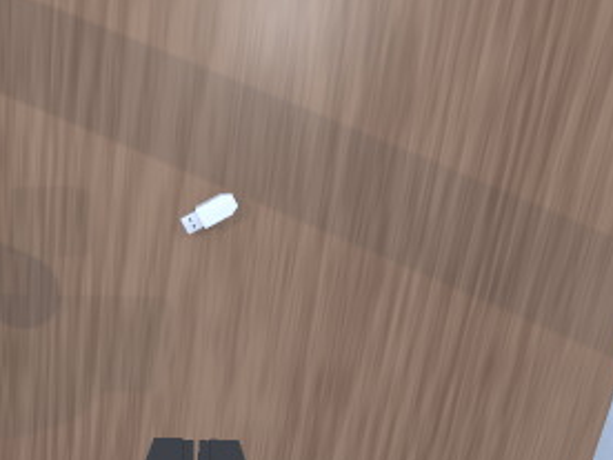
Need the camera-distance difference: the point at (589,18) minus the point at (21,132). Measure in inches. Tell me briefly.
Estimated 2.1 inches.

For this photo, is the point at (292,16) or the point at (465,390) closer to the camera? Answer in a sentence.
The point at (292,16) is nearer.

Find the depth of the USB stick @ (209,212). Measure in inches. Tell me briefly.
About 14.9 inches from the camera.

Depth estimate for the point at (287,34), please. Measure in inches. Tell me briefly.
Maybe 14.6 inches.

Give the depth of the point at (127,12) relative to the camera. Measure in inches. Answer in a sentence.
I'd say 13.7 inches.

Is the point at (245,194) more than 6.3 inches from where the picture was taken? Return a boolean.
true

